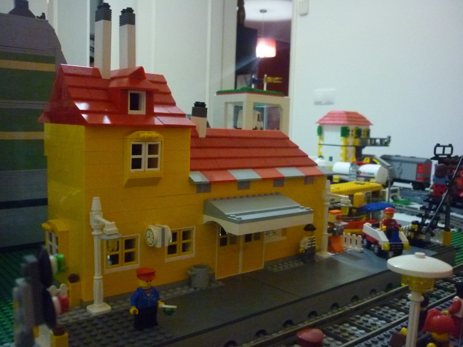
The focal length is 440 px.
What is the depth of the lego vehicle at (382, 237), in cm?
54.5
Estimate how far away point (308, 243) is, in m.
0.469
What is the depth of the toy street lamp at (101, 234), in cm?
32.5
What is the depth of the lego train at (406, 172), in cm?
133.6
